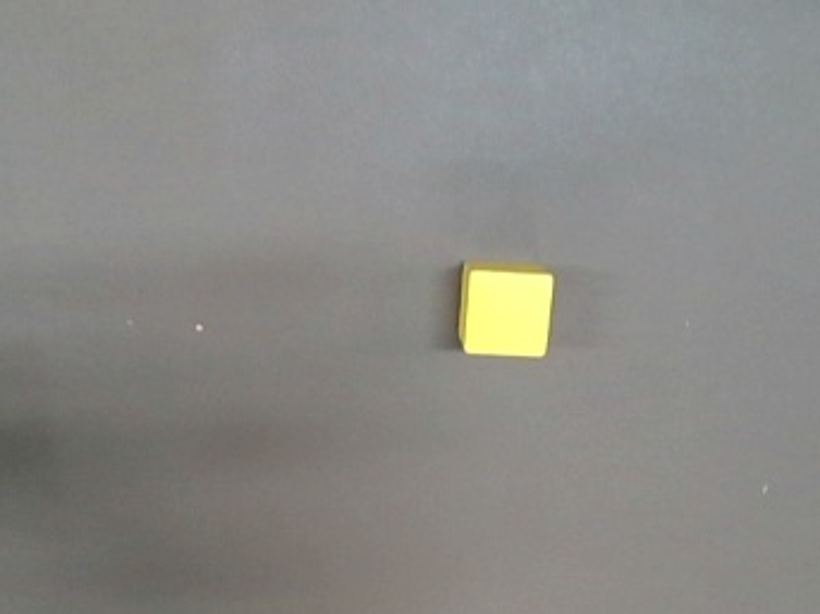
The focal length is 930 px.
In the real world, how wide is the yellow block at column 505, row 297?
5.3 centimetres
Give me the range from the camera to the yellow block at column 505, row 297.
54.4 centimetres
